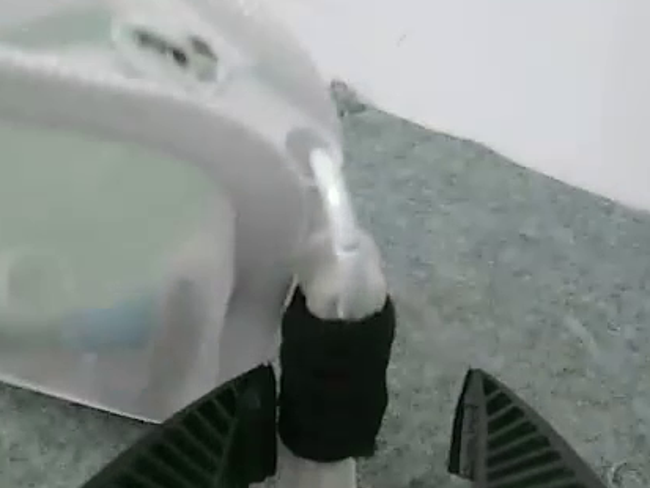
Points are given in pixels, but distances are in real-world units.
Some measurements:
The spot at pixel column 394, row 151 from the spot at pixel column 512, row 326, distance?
Straight line: 14.8 centimetres.
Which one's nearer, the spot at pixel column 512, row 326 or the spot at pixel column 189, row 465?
The spot at pixel column 189, row 465, by the look of it.
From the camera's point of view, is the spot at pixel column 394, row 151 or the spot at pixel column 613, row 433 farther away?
I'd go with the spot at pixel column 394, row 151.
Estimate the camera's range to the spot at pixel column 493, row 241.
It's roughly 35.2 centimetres from the lens.
